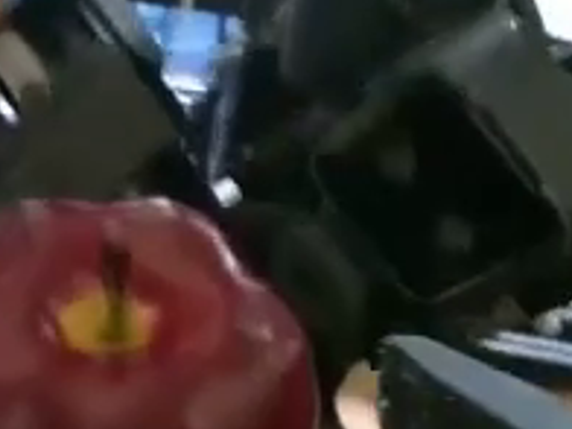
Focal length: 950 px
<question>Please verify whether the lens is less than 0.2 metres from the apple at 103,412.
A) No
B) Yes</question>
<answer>B) Yes</answer>
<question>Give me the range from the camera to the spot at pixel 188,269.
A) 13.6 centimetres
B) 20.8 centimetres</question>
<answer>A) 13.6 centimetres</answer>
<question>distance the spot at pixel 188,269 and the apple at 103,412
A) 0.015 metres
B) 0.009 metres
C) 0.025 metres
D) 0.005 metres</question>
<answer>C) 0.025 metres</answer>
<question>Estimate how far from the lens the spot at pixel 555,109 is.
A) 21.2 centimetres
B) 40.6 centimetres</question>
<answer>A) 21.2 centimetres</answer>
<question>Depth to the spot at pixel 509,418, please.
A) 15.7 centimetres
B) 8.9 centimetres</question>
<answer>B) 8.9 centimetres</answer>
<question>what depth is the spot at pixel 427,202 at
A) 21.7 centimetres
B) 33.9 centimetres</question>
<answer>A) 21.7 centimetres</answer>
